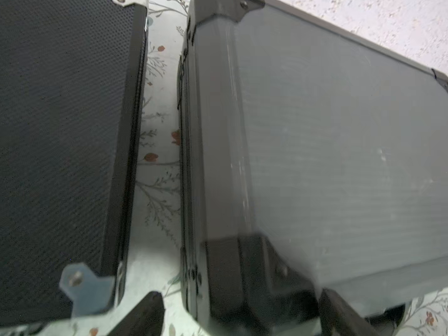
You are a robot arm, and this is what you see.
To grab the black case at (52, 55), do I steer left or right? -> left
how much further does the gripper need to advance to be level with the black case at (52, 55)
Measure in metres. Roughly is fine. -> approximately 0.07 m
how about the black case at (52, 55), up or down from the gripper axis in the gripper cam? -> up
